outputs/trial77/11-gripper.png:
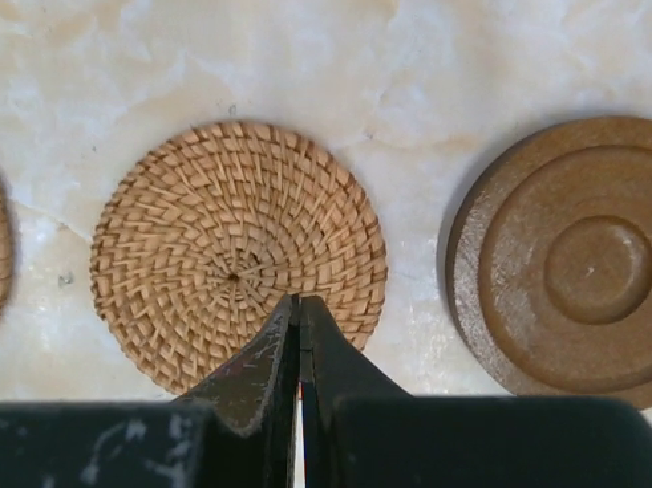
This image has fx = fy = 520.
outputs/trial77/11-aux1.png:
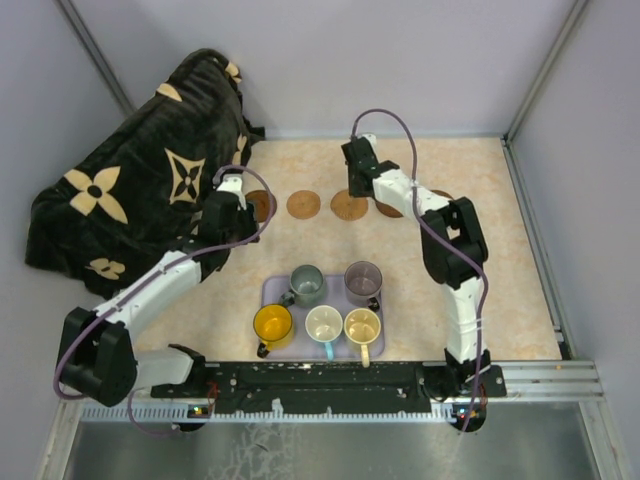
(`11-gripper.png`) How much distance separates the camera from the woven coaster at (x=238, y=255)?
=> 18.8 cm
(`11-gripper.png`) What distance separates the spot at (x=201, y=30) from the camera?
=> 17.7 cm
